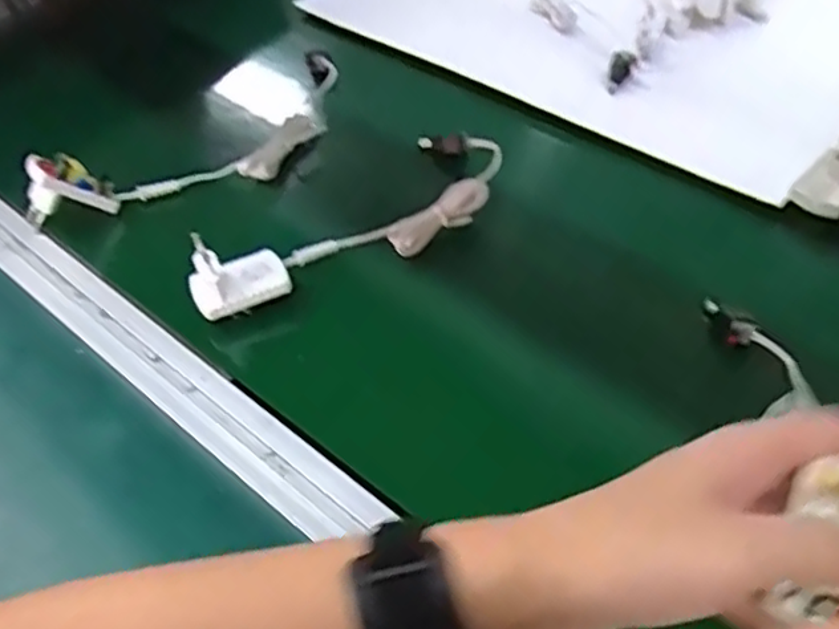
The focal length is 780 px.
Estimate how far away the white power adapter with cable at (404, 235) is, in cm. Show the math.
Edges: (190, 292), (502, 162)
True span ≈ 23.3 cm
Apparent span = √((502 - 190)² + (292 - 162)²) = 338 px
Distance = focal length · true span / apparent span = 780 · 23.3 / 338 = 53.8 cm
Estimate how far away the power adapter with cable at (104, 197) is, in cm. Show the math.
Edges: (23, 168), (321, 106)
True span ≈ 23.9 cm
Apparent span = √((321 - 23)² + (168 - 106)²) = 304 px
Distance = focal length · true span / apparent span = 780 · 23.9 / 304 = 61.3 cm
